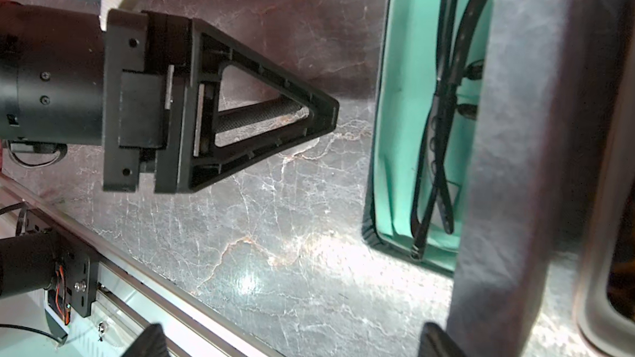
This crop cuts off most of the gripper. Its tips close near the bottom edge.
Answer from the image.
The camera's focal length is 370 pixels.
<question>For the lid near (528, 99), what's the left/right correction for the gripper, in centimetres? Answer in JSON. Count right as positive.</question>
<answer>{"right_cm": 5.9}</answer>
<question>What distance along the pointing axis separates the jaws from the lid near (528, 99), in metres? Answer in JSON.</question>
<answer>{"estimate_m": 0.025}</answer>
